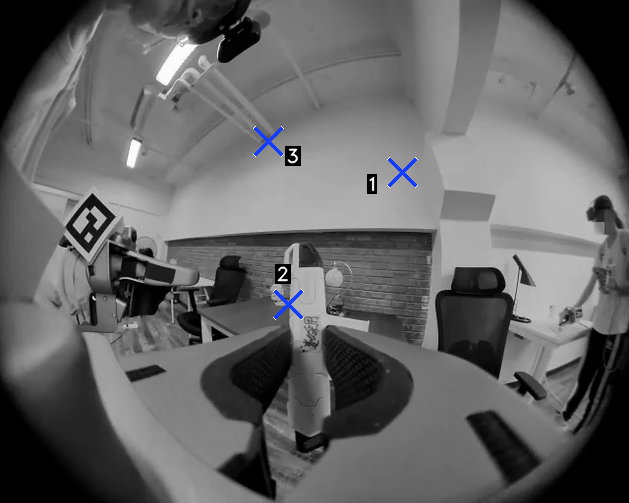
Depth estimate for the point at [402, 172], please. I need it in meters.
1.01
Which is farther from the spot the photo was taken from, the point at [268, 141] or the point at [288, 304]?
point at [268, 141]
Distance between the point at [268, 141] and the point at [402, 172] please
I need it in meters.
1.73
